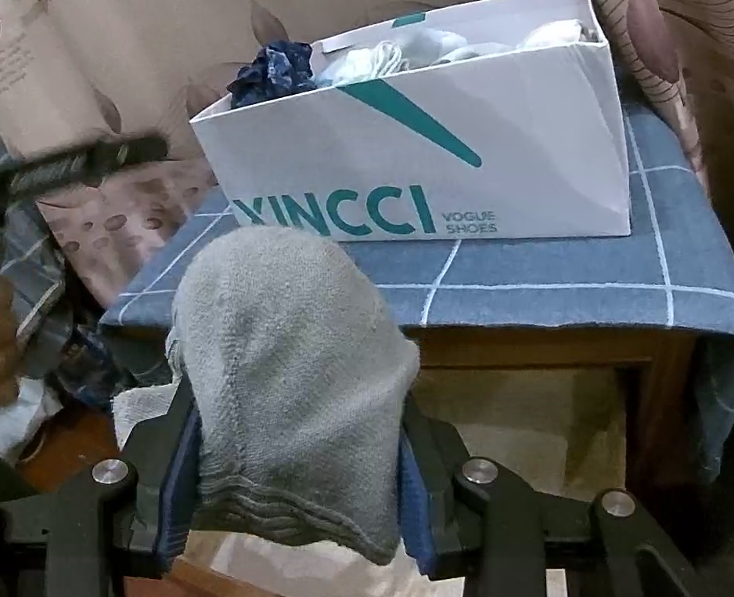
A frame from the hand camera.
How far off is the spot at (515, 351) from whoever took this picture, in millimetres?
The camera is 274 millimetres from the spot at (515, 351).
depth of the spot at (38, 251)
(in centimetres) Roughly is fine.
The depth is 87 centimetres.
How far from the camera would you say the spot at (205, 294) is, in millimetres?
100 millimetres or so.
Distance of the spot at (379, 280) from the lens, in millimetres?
That's 317 millimetres.
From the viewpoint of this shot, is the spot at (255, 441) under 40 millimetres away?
no
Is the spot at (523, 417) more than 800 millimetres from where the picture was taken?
no
